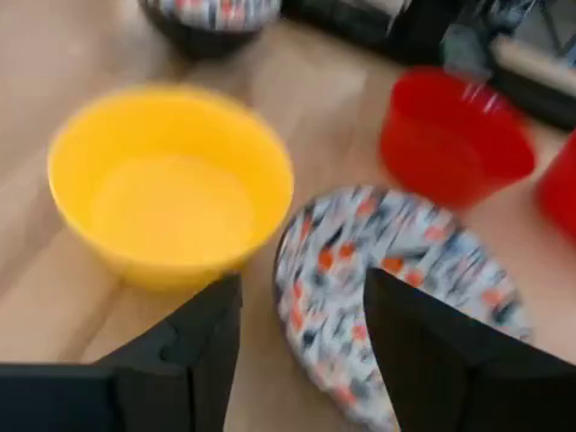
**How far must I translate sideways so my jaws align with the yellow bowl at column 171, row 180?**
Left 6.7 cm.

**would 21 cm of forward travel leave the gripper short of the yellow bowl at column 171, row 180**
Nope.

